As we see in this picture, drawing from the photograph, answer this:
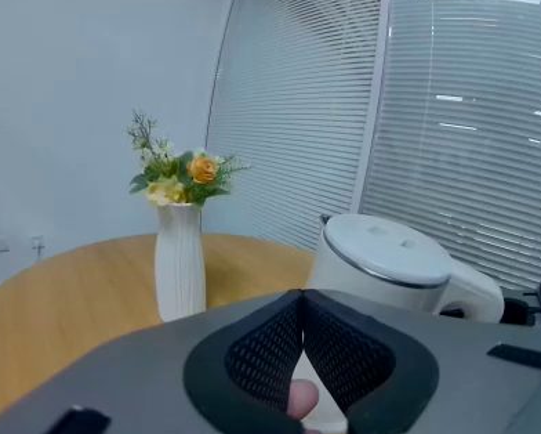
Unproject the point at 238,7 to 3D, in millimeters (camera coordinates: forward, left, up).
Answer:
(1028, 278, 1424)

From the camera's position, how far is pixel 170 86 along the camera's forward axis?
1131 mm

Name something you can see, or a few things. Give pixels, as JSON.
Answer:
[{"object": "kettle", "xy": [389, 260]}]

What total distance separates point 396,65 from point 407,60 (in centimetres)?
4.2

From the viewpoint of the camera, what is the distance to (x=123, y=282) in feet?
1.447

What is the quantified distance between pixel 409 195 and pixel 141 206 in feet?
4.718

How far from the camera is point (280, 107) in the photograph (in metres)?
0.866

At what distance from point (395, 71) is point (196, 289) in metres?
0.823

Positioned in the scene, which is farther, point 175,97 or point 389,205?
point 175,97

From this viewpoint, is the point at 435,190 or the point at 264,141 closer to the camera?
the point at 435,190

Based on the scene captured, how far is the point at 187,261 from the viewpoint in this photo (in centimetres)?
33.3

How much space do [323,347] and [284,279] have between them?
1.586 ft

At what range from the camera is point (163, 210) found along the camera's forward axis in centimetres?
30.4

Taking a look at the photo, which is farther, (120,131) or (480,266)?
(120,131)

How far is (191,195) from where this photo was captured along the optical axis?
31.0 cm

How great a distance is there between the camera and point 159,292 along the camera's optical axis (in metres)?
0.354

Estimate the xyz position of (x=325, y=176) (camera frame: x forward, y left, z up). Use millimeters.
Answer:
(755, -205, 153)

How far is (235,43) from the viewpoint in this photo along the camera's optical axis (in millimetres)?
1059
